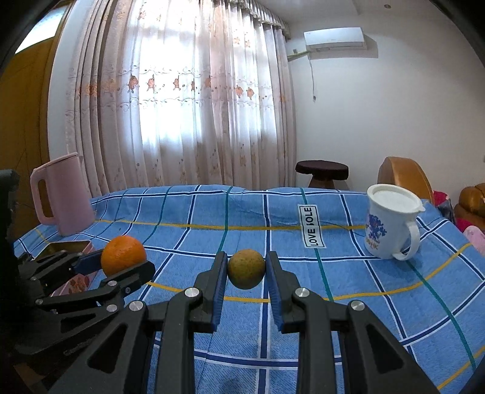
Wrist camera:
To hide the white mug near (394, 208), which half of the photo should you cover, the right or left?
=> right
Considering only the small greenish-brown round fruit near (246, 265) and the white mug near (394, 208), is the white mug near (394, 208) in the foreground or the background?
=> the background
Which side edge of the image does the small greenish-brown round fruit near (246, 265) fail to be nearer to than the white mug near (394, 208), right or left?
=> right
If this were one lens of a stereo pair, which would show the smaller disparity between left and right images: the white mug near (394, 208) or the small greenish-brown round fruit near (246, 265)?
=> the white mug
